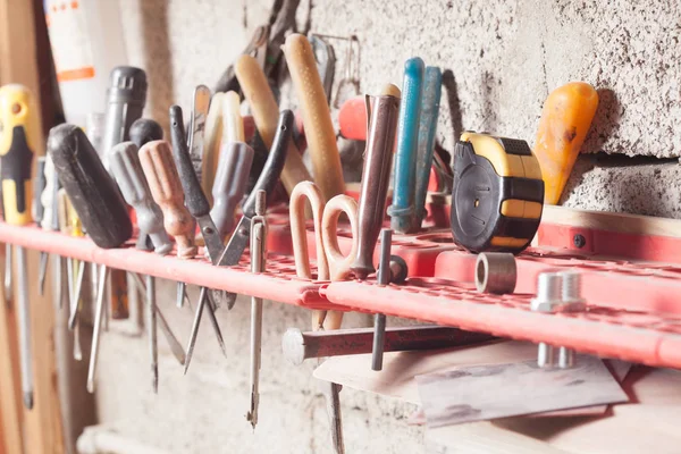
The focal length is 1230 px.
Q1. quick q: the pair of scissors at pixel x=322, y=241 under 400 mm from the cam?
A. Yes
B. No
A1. B.

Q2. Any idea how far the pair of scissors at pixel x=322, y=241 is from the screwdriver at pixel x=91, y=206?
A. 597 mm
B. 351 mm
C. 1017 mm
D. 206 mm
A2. D.

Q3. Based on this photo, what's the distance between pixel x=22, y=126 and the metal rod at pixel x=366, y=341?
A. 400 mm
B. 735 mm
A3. A.

